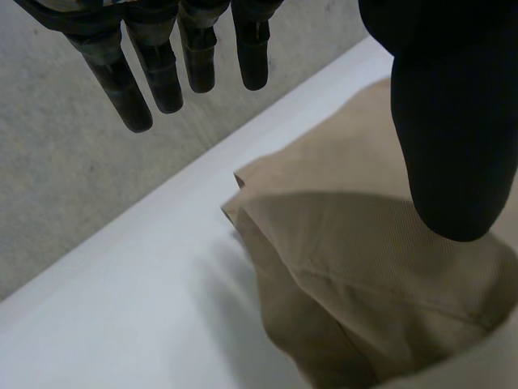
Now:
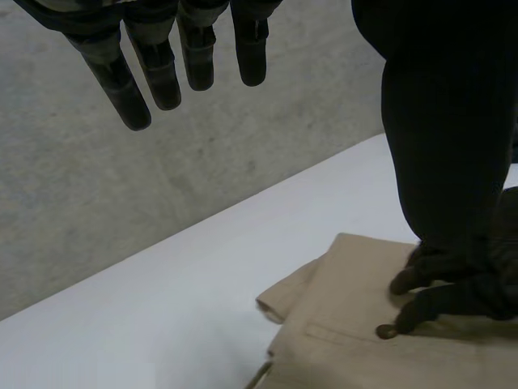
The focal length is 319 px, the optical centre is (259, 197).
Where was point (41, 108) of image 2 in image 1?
[19, 25]
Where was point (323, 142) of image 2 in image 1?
[346, 26]
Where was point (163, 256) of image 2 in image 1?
[195, 173]
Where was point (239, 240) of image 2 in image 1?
[276, 133]
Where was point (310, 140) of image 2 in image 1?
[331, 26]
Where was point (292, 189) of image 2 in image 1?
[322, 79]
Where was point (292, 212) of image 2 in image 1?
[330, 94]
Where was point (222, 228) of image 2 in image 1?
[253, 133]
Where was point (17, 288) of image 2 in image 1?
[53, 234]
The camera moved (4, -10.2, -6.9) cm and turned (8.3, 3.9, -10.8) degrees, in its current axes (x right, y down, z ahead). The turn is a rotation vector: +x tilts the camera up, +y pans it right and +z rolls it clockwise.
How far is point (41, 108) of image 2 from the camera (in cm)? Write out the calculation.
Same point in image 1: (19, 25)
Lens distortion: small
With the camera's turn undone = (19, 25) rotated by (-8.3, -3.9, 10.8) degrees = (35, 32)
Parallax in y = 32 - 108 = -76 px
Pixels from centre = 32 - 197 = -165 px
Depth = (focal length * move down - pixels from centre * move ahead) / parallax = (319 * (-10.2) - (-165) * (-6.9)) / (-76) = (-3253.8 - 1138.5) / (-76) = -4392.3 / (-76) = 57.8 cm
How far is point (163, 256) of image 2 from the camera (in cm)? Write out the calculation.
Same point in image 1: (195, 173)
Lens distortion: small
With the camera's turn undone = (195, 173) rotated by (-8.3, -3.9, 10.8) degrees = (174, 205)
Parallax in y = 205 - 256 = -51 px
Pixels from centre = 205 - 197 = 8 px
Depth = (focal length * move down - pixels from centre * move ahead) / parallax = (319 * (-10.2) - 8 * (-6.9)) / (-51) = (-3253.8 - (-55.2)) / (-51) = -3198.6 / (-51) = 62.7 cm
